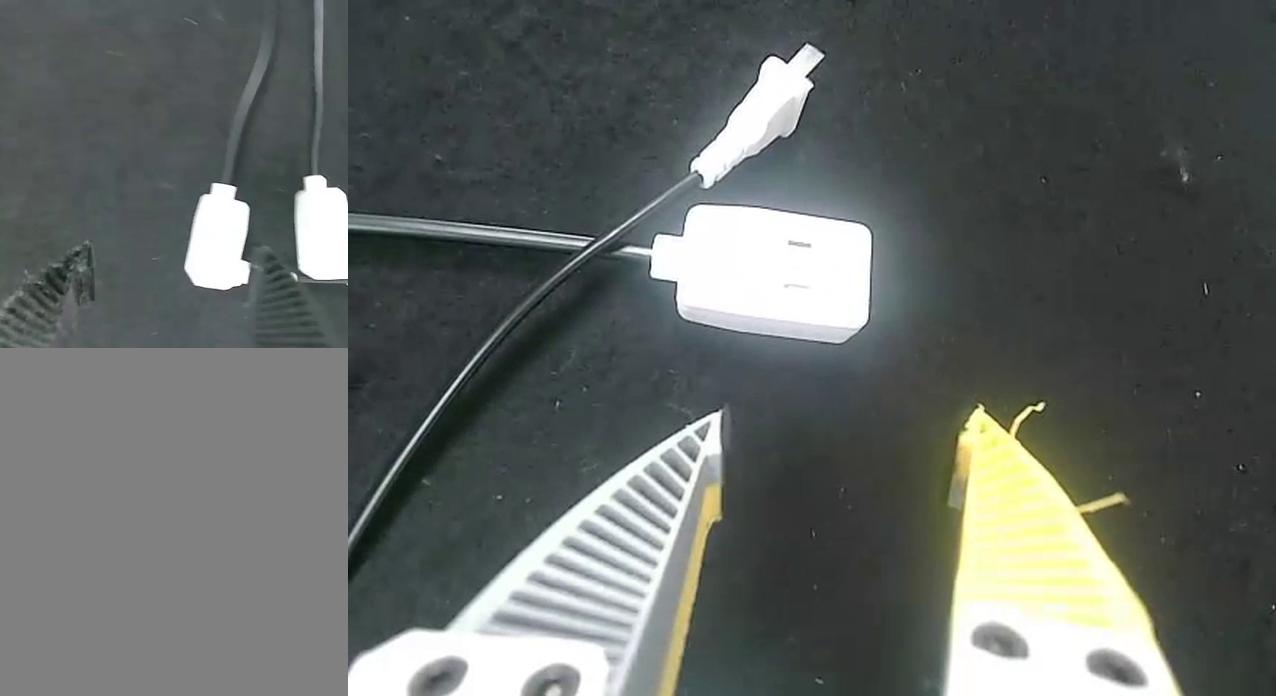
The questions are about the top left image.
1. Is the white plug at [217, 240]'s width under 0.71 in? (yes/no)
no
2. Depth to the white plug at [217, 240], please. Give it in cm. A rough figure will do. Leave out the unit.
22
